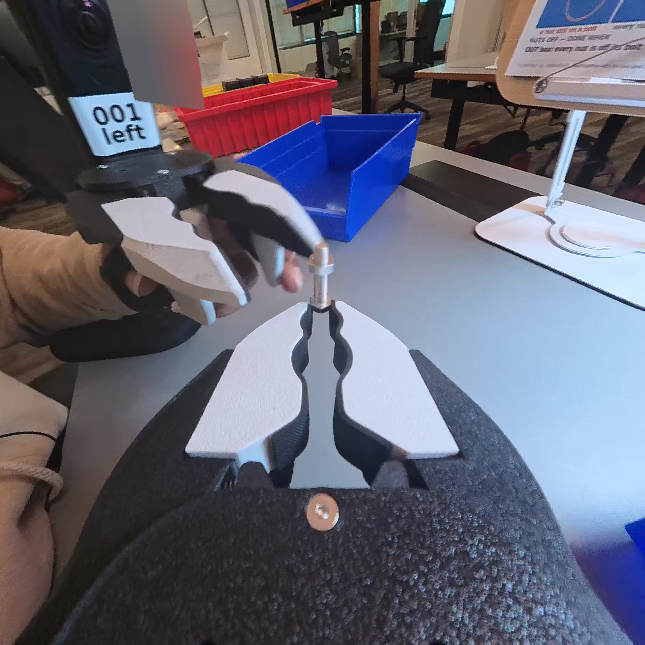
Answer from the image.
1. Please report the distance between the lens and the grey table at (454, 314).
A) 486 mm B) 292 mm
B
2. Would the bolt at (319, 279) be farther from the viewpoint than the blue bin at (380, 202)?
A) No B) Yes
A
3. Distance from the blue bin at (380, 202) to the bolt at (319, 279)?
A) 412 mm B) 198 mm
A
4. Measure the straight-line distance from point (430, 130) to the grey table at (454, 314).
A) 15327 mm B) 6163 mm C) 9719 mm D) 3908 mm
D
5. What depth does the camera see point (644, 488) at?
A) 766 mm B) 83 mm C) 174 mm D) 365 mm
C
6. How much distance separates the camera from point (302, 228)?
A) 117 mm B) 81 mm
A
7. Point (280, 388) vs point (433, 83), which is nearer the lens?
A) point (280, 388) B) point (433, 83)
A
8. Order point (269, 307) and point (73, 466) by distance to the camera: which is closest?
A) point (73, 466) B) point (269, 307)
A
